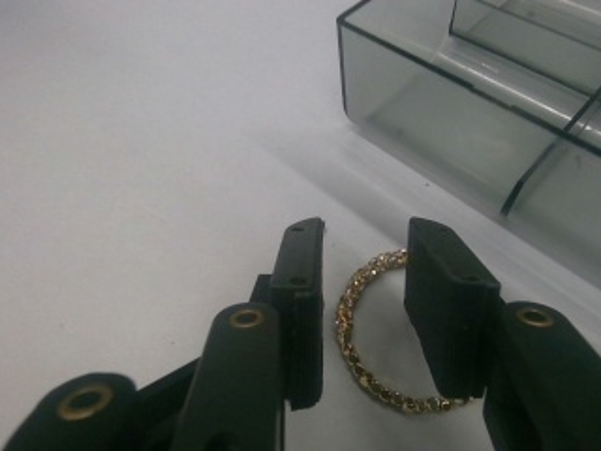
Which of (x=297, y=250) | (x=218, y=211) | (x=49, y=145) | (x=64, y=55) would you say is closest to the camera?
(x=297, y=250)

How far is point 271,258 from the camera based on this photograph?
126 millimetres

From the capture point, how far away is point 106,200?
0.14 metres

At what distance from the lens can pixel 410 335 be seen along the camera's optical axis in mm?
109

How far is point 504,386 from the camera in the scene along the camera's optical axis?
6.2 centimetres

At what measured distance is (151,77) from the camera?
6.96 inches

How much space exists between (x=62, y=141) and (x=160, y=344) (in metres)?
0.10

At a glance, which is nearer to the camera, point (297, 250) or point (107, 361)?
point (297, 250)

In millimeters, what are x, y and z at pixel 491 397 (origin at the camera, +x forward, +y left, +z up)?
(67, -32, -29)

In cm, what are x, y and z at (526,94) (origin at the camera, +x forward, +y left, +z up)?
(14.6, -8.4, 4.8)

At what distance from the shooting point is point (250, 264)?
0.13 m

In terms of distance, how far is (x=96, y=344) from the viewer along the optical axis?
0.385ft

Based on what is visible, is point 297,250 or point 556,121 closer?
point 297,250

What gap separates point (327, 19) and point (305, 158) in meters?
0.08

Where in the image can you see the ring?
(374,329)

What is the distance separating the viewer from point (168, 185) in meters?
0.14

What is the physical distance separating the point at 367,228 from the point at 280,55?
94 millimetres

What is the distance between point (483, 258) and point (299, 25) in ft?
0.44
